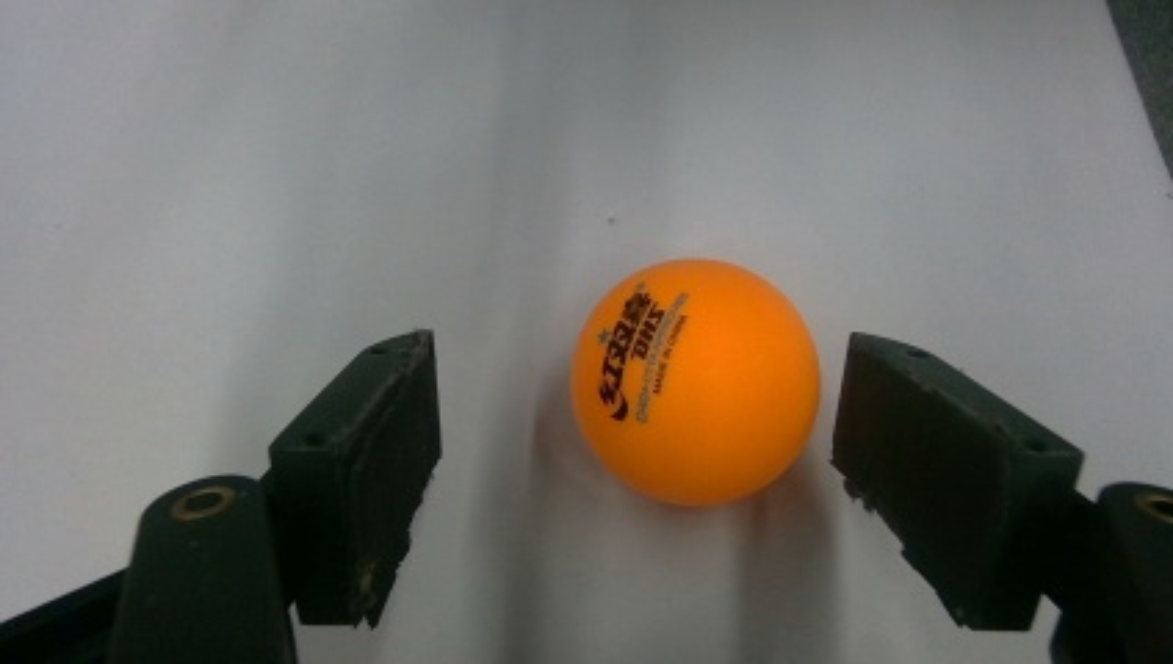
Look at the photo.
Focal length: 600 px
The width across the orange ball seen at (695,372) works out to 1.5 inches.
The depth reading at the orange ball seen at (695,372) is 3.3 inches.
